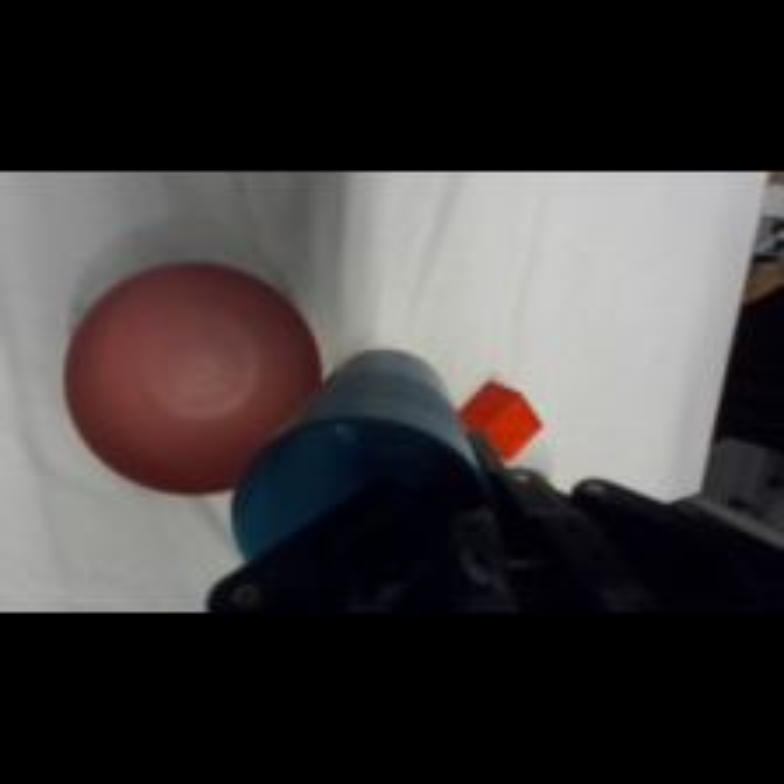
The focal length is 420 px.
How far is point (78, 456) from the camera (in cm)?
33.9
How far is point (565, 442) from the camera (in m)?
0.561
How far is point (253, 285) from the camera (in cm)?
31.1
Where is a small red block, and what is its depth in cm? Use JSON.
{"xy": [498, 411], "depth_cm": 43.9}
